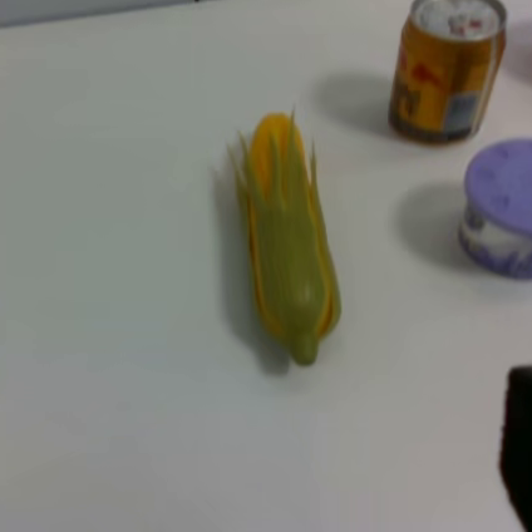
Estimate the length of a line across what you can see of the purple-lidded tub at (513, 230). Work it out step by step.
True size ≈ 8.4 cm
Edge pixels: (513, 139), (513, 276)
Size in pixels = 276 − 139 = 137 px
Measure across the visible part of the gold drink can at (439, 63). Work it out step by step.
True size ≈ 6.3 cm
Edge pixels: (397, 56), (495, 73)
Size in pixels = √((495 − 397)² + (73 − 56)²) = 99 px
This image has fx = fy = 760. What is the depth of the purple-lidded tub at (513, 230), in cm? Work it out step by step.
Distance = focal length × true size / size in pixels = 760 × 8.4 / 137 = 46.6 cm
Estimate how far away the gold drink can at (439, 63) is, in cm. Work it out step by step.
Distance = focal length × true size / size in pixels = 760 × 6.3 / 99 = 48.4 cm
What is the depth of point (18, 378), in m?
0.45
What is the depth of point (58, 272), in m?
0.50
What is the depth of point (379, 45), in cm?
64.3
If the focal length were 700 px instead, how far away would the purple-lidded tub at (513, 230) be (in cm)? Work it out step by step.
Distance = focal length × true size / size in pixels = 700 × 8.4 / 137 = 42.9 cm
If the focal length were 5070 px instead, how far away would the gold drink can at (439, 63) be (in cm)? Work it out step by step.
Distance = focal length × true size / size in pixels = 5070 × 6.3 / 99 = 322.6 cm
